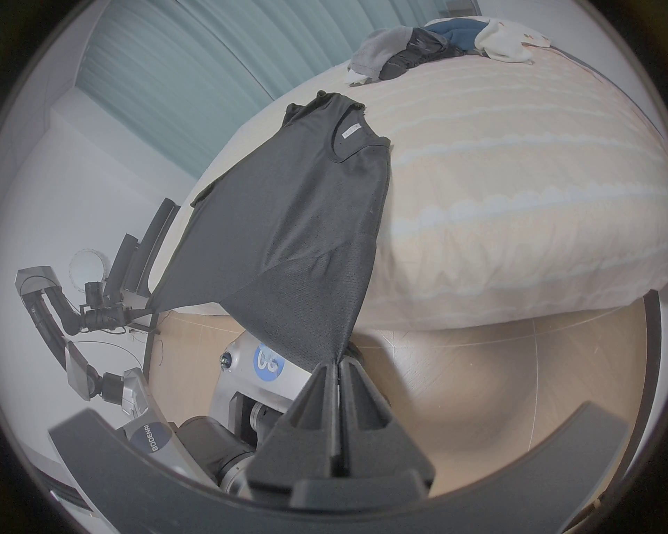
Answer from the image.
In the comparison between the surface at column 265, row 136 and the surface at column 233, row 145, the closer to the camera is the surface at column 265, row 136.
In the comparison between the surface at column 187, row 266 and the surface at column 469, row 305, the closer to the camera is the surface at column 469, row 305.
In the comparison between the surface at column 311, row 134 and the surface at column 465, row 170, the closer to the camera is the surface at column 465, row 170.
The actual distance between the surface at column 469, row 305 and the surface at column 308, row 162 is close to 27.3 cm.
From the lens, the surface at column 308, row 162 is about 23.8 cm away.
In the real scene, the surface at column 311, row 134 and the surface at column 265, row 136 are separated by 32.4 cm, point to point.
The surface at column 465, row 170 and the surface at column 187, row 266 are 49.2 cm apart.
